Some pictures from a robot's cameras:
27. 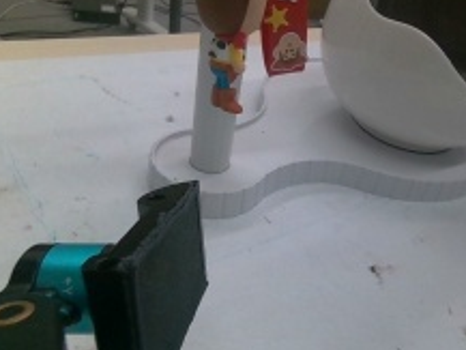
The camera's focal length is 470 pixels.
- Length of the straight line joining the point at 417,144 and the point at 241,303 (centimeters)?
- approximately 15.2 cm
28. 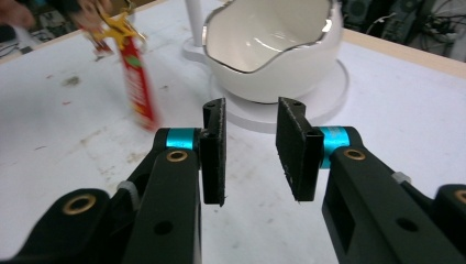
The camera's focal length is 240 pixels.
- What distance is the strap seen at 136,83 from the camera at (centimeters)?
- approximately 23.6 cm
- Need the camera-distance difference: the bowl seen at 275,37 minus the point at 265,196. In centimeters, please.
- approximately 7.7 cm
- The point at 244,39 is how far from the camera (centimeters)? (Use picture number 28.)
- approximately 28.1 cm
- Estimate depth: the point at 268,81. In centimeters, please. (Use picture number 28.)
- approximately 20.6 cm
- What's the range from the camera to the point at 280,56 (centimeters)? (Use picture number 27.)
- approximately 19.9 cm
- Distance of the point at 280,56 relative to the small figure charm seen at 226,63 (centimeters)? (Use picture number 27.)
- approximately 4.4 cm
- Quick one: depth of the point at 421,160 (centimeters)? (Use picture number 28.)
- approximately 21.0 cm
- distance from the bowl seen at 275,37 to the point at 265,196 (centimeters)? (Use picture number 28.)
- approximately 18.2 cm
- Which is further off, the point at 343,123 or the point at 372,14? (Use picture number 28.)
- the point at 372,14
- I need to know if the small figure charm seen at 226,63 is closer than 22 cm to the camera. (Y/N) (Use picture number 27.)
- Y
